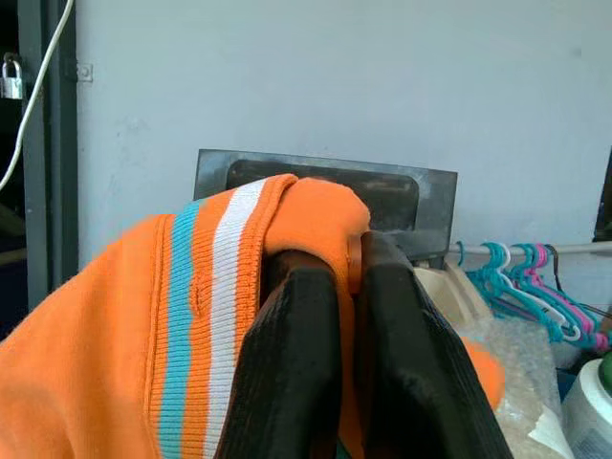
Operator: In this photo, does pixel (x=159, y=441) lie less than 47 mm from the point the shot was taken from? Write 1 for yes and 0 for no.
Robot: 0
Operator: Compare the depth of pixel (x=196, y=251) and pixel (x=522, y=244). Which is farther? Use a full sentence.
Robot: In this photo, of pixel (x=196, y=251) and pixel (x=522, y=244), the more distant one is pixel (x=522, y=244).
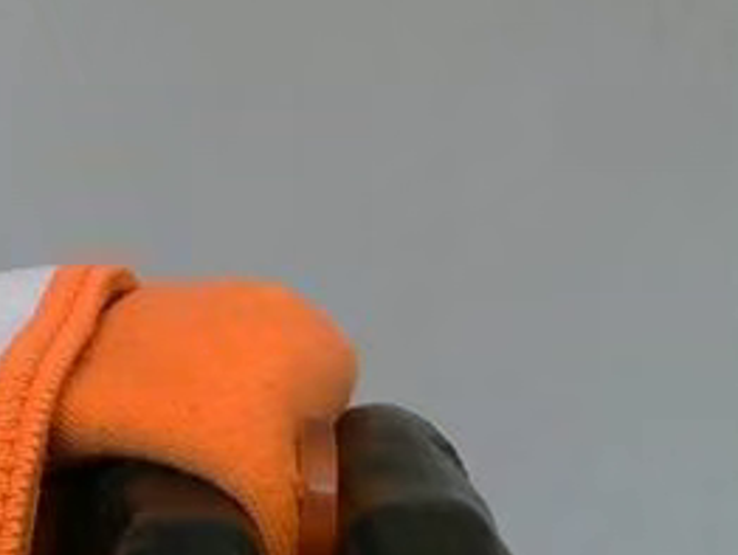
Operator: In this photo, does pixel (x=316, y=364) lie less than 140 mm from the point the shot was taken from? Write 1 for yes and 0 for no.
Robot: 1
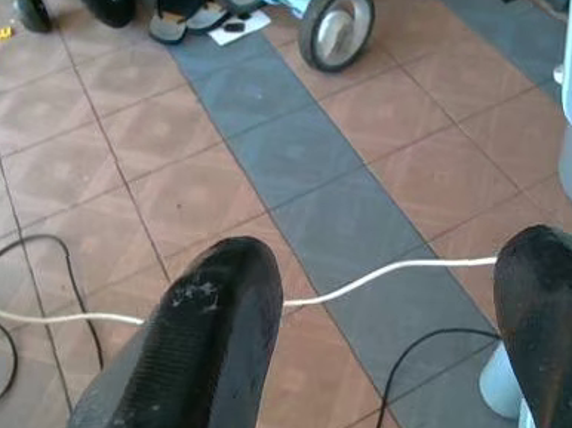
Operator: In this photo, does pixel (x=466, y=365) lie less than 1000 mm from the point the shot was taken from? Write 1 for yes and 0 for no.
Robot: 1
